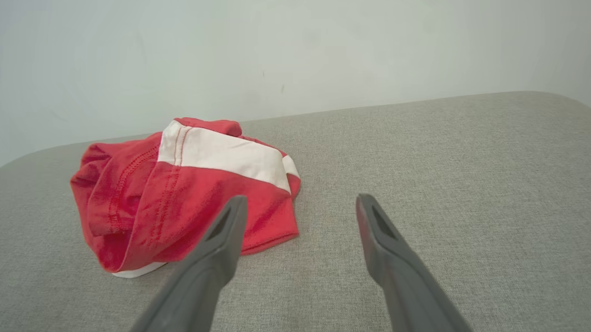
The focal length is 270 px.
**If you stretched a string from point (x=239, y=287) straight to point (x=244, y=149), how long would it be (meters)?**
0.113

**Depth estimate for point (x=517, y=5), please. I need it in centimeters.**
47.3

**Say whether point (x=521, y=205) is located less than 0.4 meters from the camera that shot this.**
Yes.

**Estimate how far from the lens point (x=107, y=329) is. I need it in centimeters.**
19.5

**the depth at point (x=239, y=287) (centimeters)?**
20.0

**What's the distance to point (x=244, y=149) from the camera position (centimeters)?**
23.6

